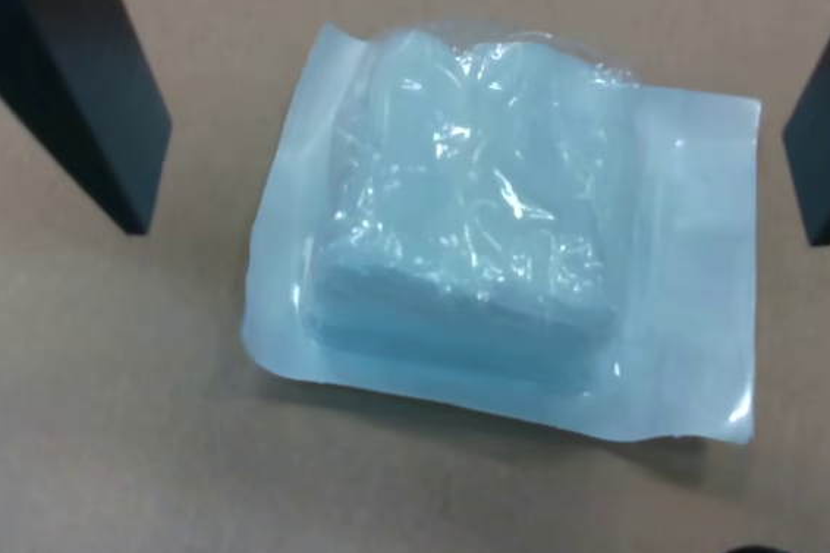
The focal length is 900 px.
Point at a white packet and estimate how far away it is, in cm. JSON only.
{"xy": [346, 311], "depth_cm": 14.0}
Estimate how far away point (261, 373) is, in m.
0.151
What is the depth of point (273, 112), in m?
0.176
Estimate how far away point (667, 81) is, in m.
0.184
